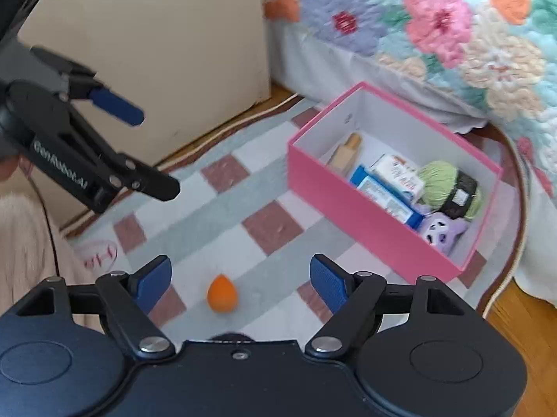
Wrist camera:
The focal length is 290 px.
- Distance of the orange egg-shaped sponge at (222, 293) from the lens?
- 13.9 in
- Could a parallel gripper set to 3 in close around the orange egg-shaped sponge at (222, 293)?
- Yes
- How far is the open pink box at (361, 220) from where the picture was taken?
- 14.1 in
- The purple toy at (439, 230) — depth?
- 13.6 in
